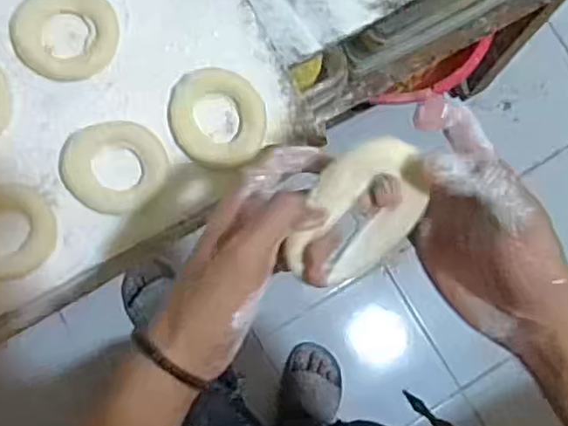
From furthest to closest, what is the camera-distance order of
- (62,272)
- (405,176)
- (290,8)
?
(290,8), (62,272), (405,176)

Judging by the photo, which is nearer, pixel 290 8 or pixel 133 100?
pixel 133 100

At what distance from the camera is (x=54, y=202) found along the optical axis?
57.1cm

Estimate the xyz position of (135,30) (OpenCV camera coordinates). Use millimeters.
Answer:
(-124, -153, 592)

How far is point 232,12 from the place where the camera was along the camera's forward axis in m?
0.60

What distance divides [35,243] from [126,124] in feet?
0.40

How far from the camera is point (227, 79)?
22.71 inches

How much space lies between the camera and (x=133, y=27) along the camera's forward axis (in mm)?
592

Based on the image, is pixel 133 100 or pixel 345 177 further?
pixel 133 100

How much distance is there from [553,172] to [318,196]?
5.446ft

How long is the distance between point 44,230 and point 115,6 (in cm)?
19.6

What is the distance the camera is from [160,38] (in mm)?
593

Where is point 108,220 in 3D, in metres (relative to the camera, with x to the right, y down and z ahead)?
(-0.140, 0.006, 0.563)

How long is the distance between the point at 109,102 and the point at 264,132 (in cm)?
13.1

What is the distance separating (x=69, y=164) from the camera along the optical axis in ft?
1.88

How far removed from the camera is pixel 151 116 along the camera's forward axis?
1.929 ft

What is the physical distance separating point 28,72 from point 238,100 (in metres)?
0.17

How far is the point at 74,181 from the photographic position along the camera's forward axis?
57.0 centimetres

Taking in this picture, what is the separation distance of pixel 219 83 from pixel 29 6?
6.68 inches

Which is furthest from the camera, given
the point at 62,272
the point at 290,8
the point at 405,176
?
the point at 290,8

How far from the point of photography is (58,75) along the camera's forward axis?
1.908ft

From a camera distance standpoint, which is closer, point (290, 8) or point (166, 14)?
point (166, 14)

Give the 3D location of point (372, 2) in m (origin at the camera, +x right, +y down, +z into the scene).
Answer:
(0.086, -0.204, 0.671)
